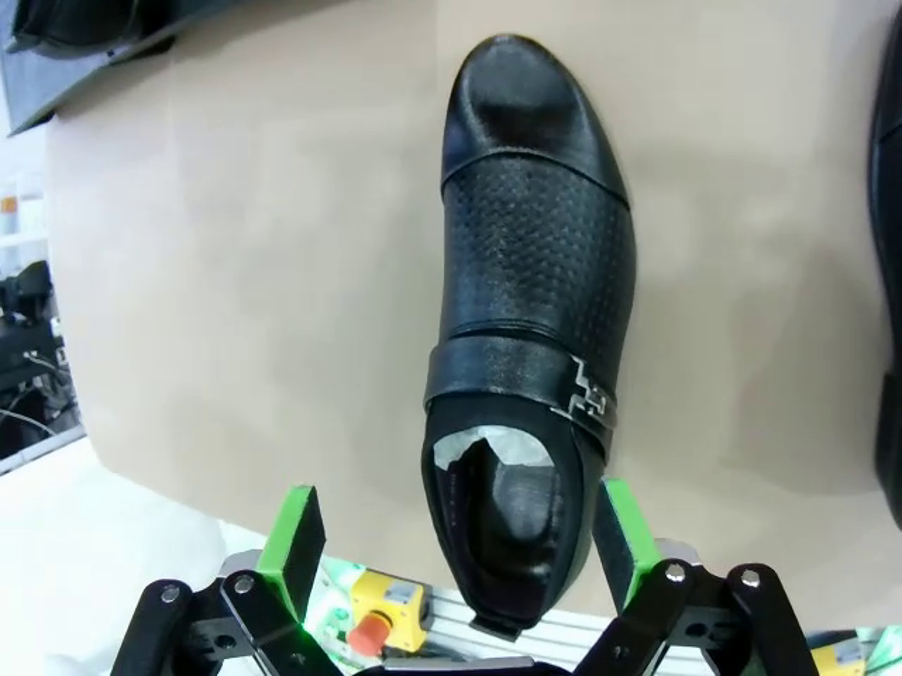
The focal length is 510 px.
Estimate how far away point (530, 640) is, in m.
0.496
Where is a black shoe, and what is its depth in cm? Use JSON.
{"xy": [540, 245], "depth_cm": 19.7}
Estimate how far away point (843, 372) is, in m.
0.207
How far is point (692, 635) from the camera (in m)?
0.088
